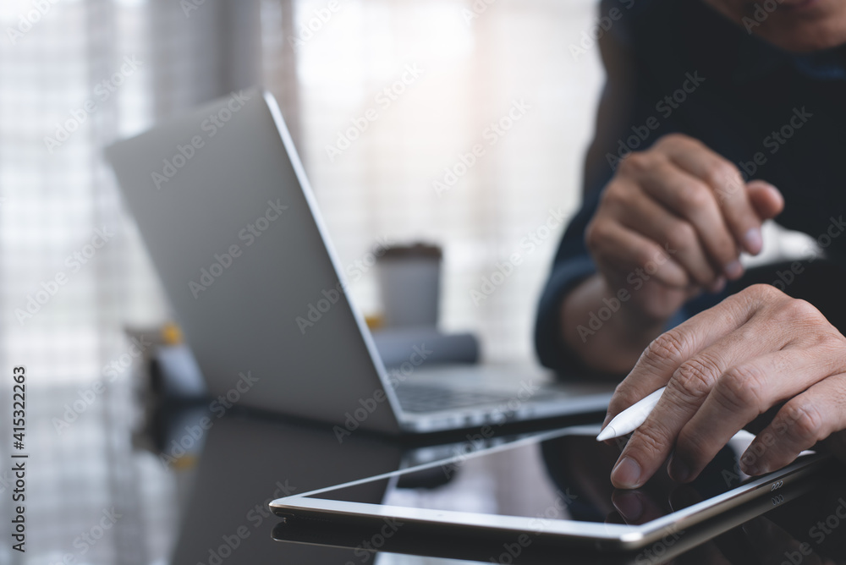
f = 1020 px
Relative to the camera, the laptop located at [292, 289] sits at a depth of 22 inches.
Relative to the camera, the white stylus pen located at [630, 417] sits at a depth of 16 inches.
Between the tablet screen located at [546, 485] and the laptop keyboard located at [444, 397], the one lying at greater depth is the laptop keyboard.
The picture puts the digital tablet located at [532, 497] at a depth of 15 inches.
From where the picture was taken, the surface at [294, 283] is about 21 inches away.
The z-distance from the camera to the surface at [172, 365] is 34 inches.
